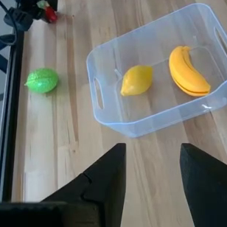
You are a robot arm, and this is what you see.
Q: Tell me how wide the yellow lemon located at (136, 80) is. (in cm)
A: 4.7 cm
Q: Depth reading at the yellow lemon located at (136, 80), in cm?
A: 37.6 cm
